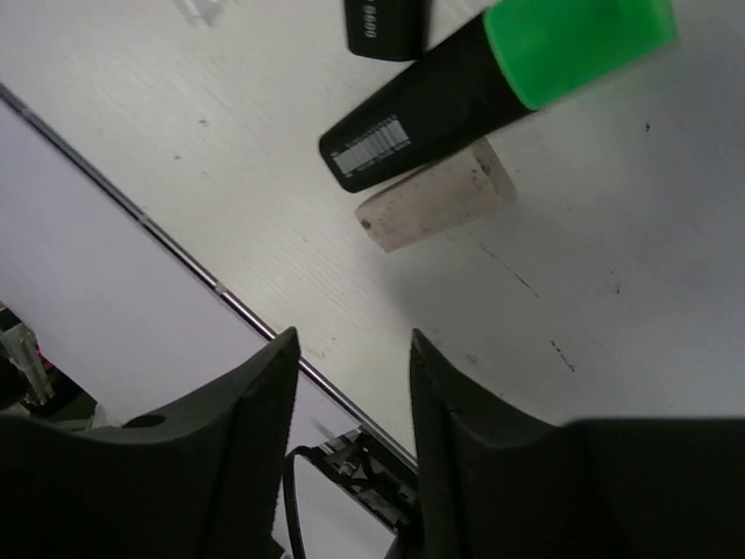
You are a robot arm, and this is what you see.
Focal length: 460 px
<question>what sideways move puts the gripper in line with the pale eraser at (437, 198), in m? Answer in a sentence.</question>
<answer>To be in line with the pale eraser at (437, 198), the fingertips should slide 0.027 m right.</answer>
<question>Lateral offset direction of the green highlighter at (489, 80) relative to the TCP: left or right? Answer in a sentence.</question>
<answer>In this image, the green highlighter at (489, 80) sits on the gripper's right.</answer>
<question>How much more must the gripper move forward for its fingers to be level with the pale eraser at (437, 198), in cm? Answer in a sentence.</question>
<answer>Ignoring sideways offset, the pale eraser at (437, 198) is ahead of the fingertips along the gripper's axis by 3.3 cm.</answer>
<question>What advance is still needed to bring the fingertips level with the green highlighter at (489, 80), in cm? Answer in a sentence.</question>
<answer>Along the gripper's pointing direction, the green highlighter at (489, 80) lies ahead of the fingertips by 2.9 cm.</answer>
